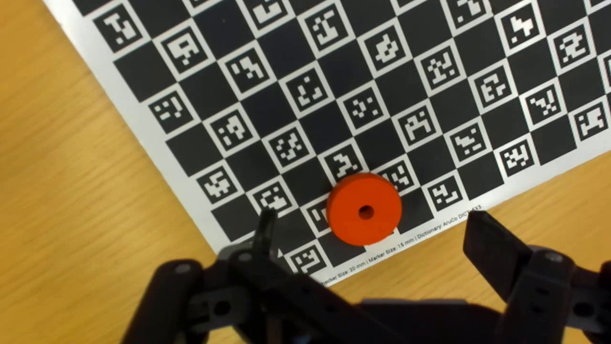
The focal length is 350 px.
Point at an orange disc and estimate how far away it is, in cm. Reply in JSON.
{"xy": [363, 203], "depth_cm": 17.0}
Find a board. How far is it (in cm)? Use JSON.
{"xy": [279, 96], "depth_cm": 16.2}
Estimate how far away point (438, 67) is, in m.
0.16
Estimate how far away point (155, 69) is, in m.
0.15
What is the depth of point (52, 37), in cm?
16.5
